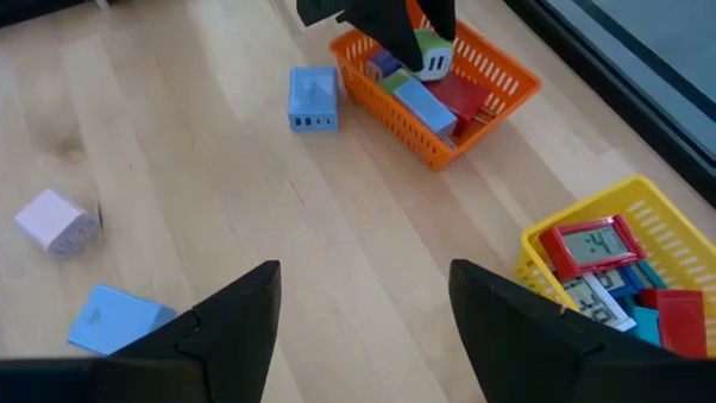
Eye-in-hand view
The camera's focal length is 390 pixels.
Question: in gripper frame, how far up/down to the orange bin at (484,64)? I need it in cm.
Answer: Up: 5.8 cm

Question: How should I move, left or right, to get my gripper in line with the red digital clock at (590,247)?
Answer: Right

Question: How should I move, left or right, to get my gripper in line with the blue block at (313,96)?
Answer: Left

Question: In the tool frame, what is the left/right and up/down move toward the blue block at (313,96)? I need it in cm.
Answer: Left: 3.0 cm; up: 3.0 cm

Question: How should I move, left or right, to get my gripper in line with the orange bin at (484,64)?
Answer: Right

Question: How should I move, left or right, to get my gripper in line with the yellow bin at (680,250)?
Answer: Right

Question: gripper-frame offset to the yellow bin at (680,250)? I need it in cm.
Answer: Right: 23.9 cm; down: 6.7 cm; forward: 15.3 cm

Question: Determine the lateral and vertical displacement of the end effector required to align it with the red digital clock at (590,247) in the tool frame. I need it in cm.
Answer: Right: 16.8 cm; down: 6.2 cm

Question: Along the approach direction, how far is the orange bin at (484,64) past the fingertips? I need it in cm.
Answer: Approx. 28.0 cm

